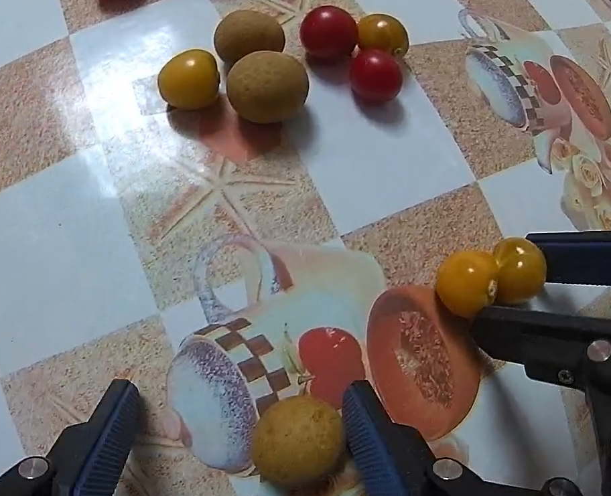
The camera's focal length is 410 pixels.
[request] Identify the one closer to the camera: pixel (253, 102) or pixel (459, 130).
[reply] pixel (253, 102)
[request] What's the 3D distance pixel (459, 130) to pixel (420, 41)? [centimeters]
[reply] 4.8
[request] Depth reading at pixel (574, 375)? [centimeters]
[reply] 8.6
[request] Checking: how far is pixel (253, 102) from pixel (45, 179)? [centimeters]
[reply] 7.9
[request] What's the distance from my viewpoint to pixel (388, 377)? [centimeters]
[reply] 12.6
